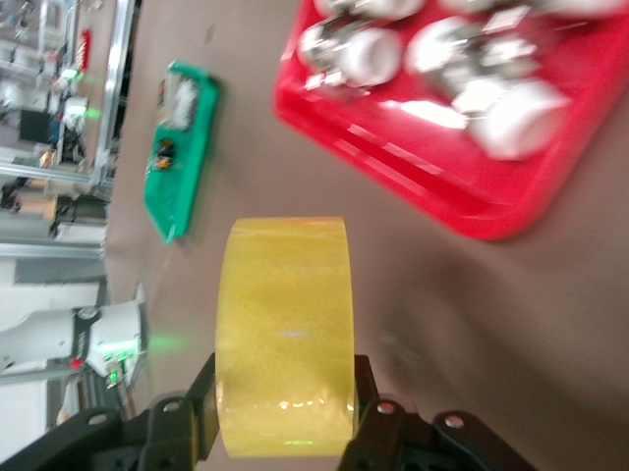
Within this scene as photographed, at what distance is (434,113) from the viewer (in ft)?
0.967

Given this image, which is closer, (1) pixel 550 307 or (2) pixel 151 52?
(1) pixel 550 307

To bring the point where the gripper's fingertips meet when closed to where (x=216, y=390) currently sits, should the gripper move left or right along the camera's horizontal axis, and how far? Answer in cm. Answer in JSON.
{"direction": "left", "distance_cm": 2.3}

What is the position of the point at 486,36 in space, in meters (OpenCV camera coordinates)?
(0.099, -0.117, 0.219)

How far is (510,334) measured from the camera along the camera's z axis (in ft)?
0.788

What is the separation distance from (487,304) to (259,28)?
1.641ft

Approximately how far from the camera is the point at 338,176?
15.22 inches

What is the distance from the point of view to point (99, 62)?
6.876 ft

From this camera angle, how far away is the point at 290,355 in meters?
0.127

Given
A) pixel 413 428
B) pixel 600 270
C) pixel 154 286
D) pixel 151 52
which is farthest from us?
pixel 151 52

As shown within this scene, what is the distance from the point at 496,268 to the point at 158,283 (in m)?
0.788

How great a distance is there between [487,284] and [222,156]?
0.486m

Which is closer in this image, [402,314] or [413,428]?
[413,428]

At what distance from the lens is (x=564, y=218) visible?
0.220m

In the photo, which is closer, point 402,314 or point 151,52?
point 402,314

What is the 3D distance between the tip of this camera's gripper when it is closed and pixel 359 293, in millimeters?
194

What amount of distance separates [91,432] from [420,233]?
251 mm

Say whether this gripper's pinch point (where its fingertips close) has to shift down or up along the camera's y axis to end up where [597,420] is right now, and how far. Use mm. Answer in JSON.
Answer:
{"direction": "down", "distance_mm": 38}

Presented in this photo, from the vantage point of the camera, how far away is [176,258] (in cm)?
77.8

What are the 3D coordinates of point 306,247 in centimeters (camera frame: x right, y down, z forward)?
(-0.4, 0.4, 14.5)

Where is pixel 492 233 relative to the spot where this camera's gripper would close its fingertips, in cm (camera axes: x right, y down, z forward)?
(11.3, -6.2, 5.6)

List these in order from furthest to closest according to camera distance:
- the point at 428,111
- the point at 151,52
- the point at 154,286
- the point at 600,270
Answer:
the point at 151,52 → the point at 154,286 → the point at 428,111 → the point at 600,270

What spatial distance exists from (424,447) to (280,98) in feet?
1.310

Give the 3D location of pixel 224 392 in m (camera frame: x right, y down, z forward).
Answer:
(-0.031, 0.052, 0.127)

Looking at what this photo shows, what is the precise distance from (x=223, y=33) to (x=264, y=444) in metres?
0.698

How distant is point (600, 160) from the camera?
0.682 feet

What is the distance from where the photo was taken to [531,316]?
0.231 meters
